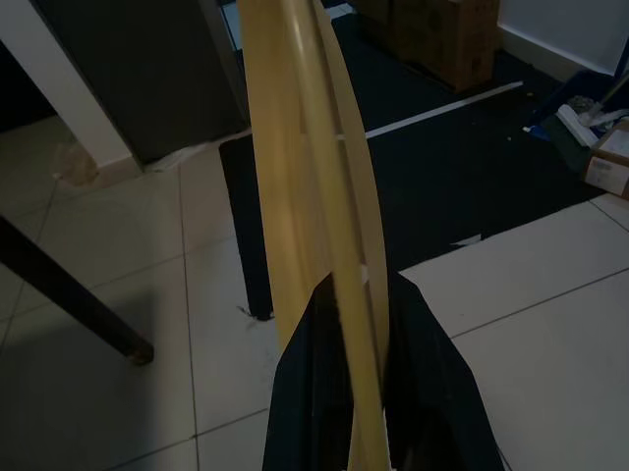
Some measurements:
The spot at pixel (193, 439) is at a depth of 79.5 centimeters.
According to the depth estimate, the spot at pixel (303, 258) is 17.5 centimeters from the camera.
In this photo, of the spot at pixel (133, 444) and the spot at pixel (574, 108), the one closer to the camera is the spot at pixel (133, 444).
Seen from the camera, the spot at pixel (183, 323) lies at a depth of 98.1 centimeters.
